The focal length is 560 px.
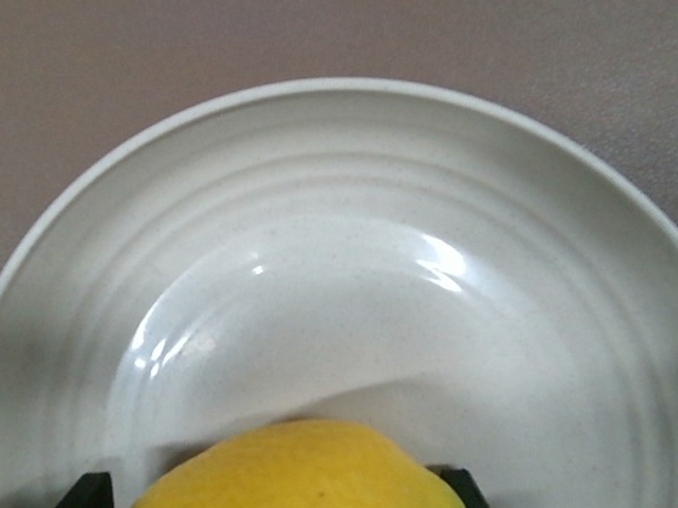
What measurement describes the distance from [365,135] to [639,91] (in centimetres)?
7.3

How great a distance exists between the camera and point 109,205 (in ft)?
0.46

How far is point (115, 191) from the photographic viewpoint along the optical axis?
137mm

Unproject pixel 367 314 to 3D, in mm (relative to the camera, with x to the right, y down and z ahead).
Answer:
(7, 16, 143)

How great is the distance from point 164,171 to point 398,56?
69mm

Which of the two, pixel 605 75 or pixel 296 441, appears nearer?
pixel 296 441

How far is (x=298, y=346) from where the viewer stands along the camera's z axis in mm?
144

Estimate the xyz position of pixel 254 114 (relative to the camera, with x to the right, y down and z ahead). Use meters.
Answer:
(-0.020, -0.033, 0.133)

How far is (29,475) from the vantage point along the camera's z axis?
145 millimetres

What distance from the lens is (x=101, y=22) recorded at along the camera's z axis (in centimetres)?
16.0

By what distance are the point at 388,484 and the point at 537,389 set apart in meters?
0.05

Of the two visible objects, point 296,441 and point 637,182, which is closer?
point 296,441

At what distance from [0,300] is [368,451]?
0.10 metres

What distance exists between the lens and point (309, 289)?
144mm

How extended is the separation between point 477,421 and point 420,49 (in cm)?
9.8

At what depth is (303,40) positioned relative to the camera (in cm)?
15.4

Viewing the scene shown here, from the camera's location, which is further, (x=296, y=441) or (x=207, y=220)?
(x=207, y=220)

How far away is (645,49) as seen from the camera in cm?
14.6

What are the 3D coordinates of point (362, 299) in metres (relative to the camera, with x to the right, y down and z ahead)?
(0.006, 0.012, 0.143)

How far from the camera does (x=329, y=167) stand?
0.458 ft

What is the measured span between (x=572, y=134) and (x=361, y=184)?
0.186ft
